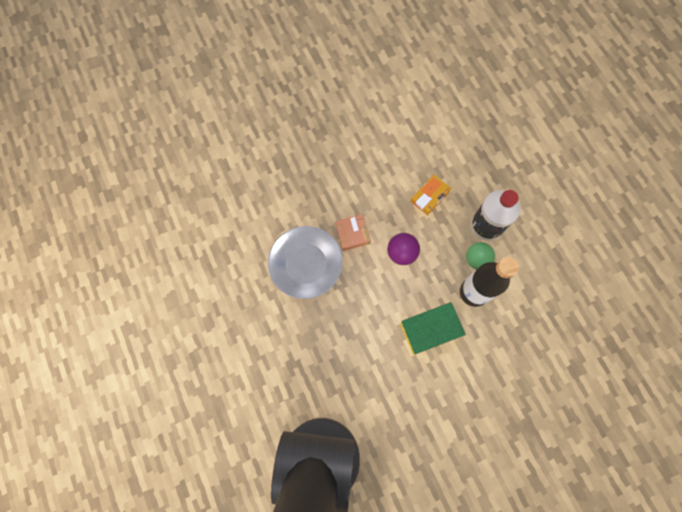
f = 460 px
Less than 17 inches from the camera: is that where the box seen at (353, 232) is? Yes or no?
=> No
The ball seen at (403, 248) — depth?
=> 36 inches
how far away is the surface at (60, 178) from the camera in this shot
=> 41 inches
